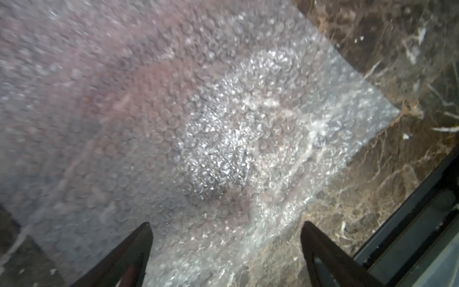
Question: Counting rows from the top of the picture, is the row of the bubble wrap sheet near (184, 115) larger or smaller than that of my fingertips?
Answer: smaller

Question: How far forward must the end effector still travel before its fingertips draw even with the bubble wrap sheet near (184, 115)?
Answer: 0.084 m

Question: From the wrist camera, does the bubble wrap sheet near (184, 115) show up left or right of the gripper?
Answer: left

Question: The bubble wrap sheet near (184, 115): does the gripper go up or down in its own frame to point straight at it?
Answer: up

